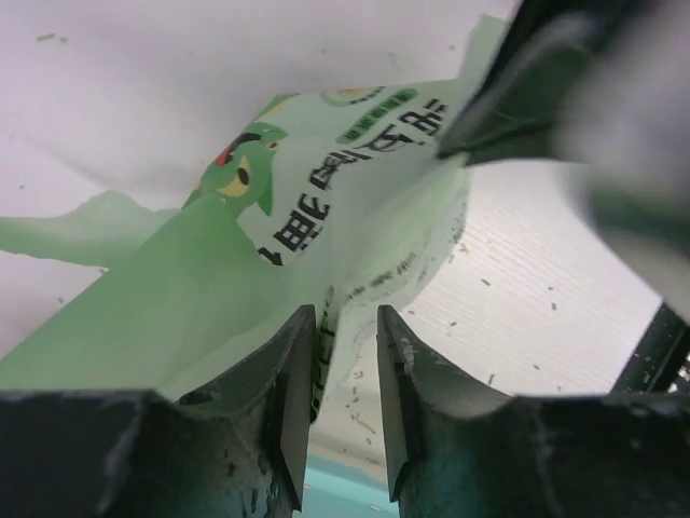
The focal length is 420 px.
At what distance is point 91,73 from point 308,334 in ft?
1.11

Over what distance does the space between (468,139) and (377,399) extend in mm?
266

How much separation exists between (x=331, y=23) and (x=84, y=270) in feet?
0.94

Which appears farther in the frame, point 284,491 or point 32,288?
point 32,288

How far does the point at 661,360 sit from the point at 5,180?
576 mm

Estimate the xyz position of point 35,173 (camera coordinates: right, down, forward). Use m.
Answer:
(-0.257, -0.069, 0.338)

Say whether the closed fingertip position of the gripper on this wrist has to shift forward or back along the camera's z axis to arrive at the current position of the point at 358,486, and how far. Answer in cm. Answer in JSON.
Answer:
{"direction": "forward", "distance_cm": 11.1}

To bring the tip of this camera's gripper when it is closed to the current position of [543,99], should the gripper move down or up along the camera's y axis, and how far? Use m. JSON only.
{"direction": "up", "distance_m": 0.059}

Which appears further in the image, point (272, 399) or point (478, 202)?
point (478, 202)

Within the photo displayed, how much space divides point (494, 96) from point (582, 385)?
0.33 metres

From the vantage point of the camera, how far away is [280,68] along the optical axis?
343 mm

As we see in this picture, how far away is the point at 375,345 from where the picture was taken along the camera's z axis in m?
0.35

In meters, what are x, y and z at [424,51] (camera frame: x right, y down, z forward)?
(0.060, -0.172, 0.348)

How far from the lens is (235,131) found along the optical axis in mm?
344

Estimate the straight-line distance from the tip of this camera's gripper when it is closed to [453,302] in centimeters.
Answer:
22.5

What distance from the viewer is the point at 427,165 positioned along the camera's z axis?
0.17 meters

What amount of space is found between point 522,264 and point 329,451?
0.23 meters

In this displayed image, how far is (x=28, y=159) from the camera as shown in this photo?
1.107ft

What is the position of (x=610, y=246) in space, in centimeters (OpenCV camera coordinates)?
(22.3, -1.0, 35.9)

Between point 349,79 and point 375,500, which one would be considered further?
point 349,79

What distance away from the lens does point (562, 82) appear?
0.10 m

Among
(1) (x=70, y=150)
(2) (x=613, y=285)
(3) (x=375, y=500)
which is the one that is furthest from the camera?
(2) (x=613, y=285)

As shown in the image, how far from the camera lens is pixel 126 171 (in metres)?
0.34

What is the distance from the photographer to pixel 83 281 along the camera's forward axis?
1.122 ft

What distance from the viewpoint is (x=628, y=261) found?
0.36 meters

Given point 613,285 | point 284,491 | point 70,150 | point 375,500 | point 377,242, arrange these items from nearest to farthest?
point 284,491 < point 377,242 < point 375,500 < point 70,150 < point 613,285

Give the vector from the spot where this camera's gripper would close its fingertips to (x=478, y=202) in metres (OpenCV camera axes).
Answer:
(0.109, -0.066, 0.204)
